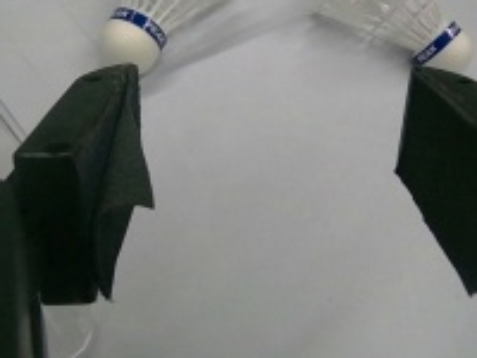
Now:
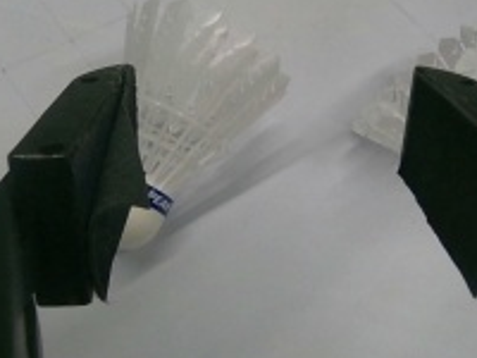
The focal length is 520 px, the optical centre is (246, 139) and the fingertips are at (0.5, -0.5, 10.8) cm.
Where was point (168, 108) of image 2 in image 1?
out of view
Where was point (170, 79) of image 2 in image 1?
out of view
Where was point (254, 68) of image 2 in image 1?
out of view
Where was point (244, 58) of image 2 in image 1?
out of view
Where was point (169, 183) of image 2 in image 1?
[164, 19]
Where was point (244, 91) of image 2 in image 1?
out of view
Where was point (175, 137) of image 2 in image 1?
out of view
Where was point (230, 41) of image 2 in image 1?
out of view
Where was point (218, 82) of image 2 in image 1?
out of view
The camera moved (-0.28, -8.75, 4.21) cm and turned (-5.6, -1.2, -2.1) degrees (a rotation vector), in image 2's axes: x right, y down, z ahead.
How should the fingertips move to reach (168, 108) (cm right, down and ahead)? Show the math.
In image 1: out of view, so can't triangulate
Depth: about 16.7 cm
Right of the camera = (x - centre x) * depth / focal length = (168 - 246) * 16.7 / 520 = -2.5 cm
Down from the camera = (y - centre y) * depth / focal length = (108 - 139) * 16.7 / 520 = -1.0 cm
Offset = (right, down, depth) - fingertips = (-2.5, -1.0, 16.7) - (0.5, -0.5, 10.8) = (-3.0, -0.5, 5.9) cm
Would the fingertips close on that exact spot? no
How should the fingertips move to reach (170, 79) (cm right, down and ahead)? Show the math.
In image 1: out of view, so can't triangulate
Depth: about 16.7 cm
Right of the camera = (x - centre x) * depth / focal length = (170 - 246) * 16.7 / 520 = -2.4 cm
Down from the camera = (y - centre y) * depth / focal length = (79 - 139) * 16.7 / 520 = -1.9 cm
Offset = (right, down, depth) - fingertips = (-2.4, -1.9, 16.7) - (0.5, -0.5, 10.8) = (-2.9, -1.4, 5.9) cm
Would the fingertips close on that exact spot? no
